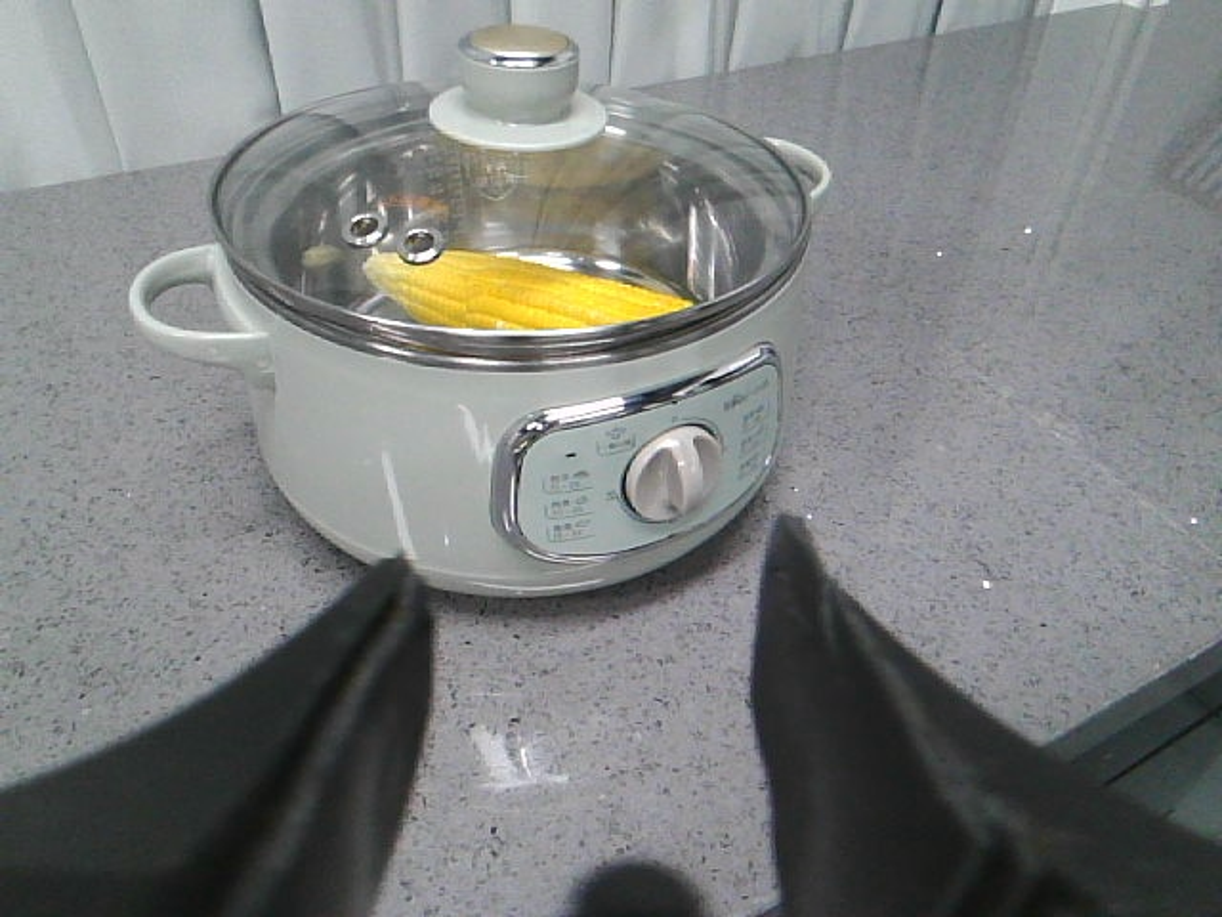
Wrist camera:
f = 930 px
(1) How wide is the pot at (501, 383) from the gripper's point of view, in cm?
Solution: 24.5 cm
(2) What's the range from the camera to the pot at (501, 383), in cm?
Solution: 30.0 cm
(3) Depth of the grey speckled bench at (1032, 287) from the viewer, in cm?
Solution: 60.1 cm
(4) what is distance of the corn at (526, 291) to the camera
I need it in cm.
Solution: 41.0 cm
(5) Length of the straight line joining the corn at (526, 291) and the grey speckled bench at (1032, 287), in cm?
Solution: 36.1 cm
